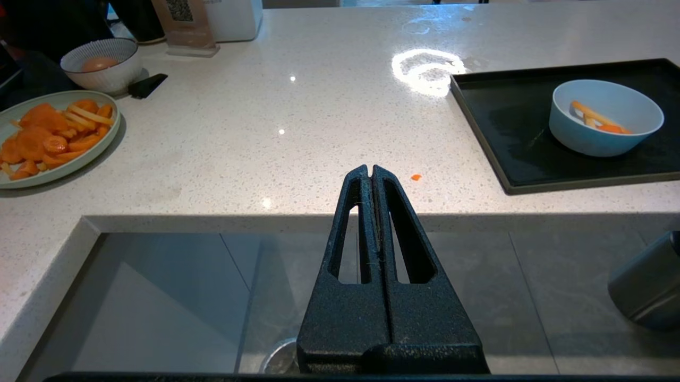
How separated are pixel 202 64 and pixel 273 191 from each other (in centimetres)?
36.3

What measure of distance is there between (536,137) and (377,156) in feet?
0.746

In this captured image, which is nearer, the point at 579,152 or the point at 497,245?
the point at 579,152

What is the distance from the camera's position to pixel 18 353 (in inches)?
13.17

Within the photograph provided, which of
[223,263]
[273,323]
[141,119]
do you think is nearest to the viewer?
[141,119]

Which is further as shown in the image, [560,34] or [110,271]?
[560,34]

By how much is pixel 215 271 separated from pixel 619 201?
2.547ft

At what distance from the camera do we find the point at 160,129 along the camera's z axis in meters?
0.520

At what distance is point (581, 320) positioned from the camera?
1123 mm

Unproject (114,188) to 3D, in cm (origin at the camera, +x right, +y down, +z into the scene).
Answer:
(-29.1, -1.1, 44.2)

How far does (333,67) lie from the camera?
0.624 meters

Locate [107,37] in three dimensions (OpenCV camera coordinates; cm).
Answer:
(-43.6, -29.8, 64.1)

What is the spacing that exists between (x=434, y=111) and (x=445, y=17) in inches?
14.13

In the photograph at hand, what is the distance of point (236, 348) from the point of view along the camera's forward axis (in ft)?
3.161

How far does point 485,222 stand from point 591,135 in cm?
16.7

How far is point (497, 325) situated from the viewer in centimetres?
112.2

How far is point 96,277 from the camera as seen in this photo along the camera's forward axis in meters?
0.457

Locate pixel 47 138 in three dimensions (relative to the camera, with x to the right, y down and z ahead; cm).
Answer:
(-38.9, -7.7, 45.6)

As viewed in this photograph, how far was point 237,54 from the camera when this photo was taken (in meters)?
0.664

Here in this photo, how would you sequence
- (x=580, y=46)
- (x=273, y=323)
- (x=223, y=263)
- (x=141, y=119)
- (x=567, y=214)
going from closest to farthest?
(x=567, y=214) < (x=141, y=119) < (x=580, y=46) < (x=223, y=263) < (x=273, y=323)

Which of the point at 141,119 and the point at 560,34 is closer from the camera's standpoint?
the point at 141,119

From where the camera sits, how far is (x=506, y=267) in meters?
1.255

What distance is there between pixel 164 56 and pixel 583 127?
2.318ft
